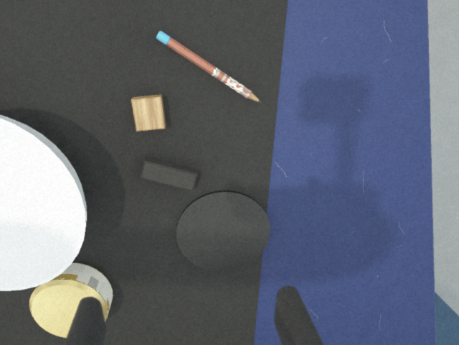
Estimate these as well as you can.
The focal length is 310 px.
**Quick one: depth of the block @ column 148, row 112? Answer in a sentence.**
Looking through the camera, the block @ column 148, row 112 is about 27.1 cm away.

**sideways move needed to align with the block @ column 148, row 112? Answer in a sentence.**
The off-center distance of the block @ column 148, row 112 from the gripper centerline is 2.9 cm left.

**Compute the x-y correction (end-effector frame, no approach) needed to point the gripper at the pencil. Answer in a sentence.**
In the plane normal to the approach direction, the tool must move to align with the pencil by 2.1 cm right and 7.3 cm up.

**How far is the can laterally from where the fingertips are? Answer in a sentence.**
The arm's lateral step to align the jaws with the can is 12.4 cm left.

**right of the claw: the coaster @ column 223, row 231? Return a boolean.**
true

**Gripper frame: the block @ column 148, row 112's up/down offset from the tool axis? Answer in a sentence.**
In the gripper's frame, the block @ column 148, row 112 sits relative to its pointing line, up or down, at 3.5 cm up.

